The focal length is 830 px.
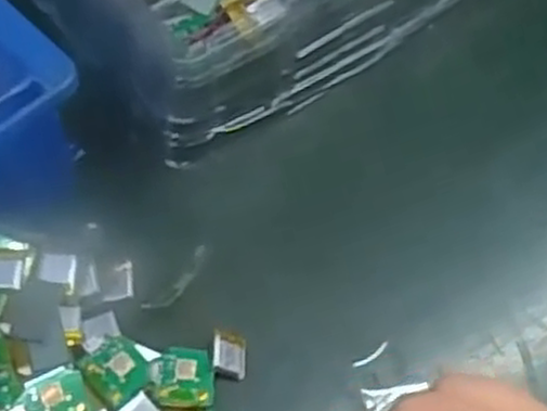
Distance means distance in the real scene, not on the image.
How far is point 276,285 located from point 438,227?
0.249 ft

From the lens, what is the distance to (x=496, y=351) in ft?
1.058

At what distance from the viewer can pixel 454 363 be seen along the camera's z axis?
32.0 cm

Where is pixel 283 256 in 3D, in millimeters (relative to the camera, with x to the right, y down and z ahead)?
(4, 21, 344)

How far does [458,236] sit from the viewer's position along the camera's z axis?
35.5cm

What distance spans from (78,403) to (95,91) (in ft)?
0.431

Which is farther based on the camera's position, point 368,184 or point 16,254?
point 368,184

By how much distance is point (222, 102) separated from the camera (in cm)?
32.0

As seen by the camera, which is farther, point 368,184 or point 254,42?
point 368,184

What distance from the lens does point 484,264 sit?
1.138 feet

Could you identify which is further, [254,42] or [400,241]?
[400,241]

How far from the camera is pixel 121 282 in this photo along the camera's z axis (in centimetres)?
32.2

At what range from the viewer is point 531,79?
39.9cm

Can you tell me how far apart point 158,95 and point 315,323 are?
4.25 inches

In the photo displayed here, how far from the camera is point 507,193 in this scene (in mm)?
366

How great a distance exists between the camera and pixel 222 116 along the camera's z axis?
32.4 cm

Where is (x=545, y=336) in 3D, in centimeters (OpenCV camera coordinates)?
(10.7, 5.2, 32.6)

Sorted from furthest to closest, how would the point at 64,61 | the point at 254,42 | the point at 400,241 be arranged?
the point at 400,241 > the point at 254,42 > the point at 64,61

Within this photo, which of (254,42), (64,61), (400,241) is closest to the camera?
(64,61)

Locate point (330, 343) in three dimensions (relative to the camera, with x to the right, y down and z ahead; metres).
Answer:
(0.022, 0.053, 0.324)

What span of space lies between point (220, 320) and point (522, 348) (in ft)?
0.388

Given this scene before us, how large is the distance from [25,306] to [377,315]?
5.28 inches

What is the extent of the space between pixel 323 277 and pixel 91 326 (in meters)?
0.094
